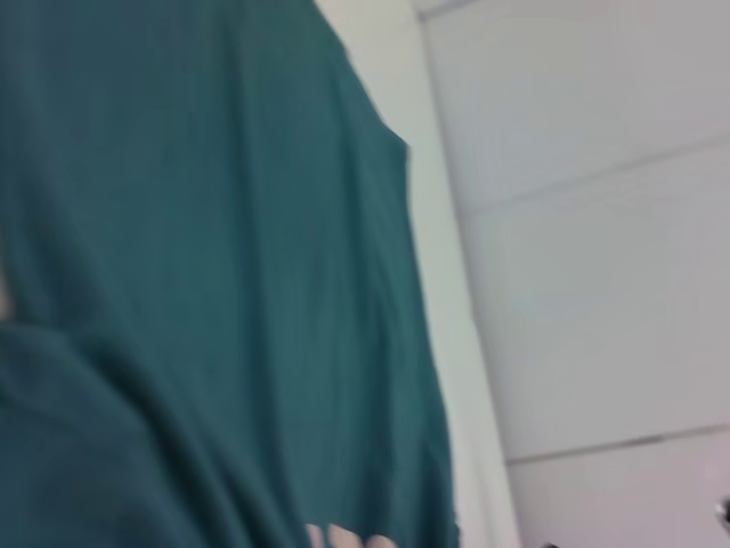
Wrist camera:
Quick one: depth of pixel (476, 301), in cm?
103.3 cm.
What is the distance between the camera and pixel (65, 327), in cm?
22.1 cm.
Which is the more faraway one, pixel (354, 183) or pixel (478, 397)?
Pixel (478, 397).
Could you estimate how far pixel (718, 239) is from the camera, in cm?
92.7 cm.
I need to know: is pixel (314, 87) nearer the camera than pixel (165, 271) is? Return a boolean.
False
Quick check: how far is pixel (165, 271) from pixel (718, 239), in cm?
84.7 cm.
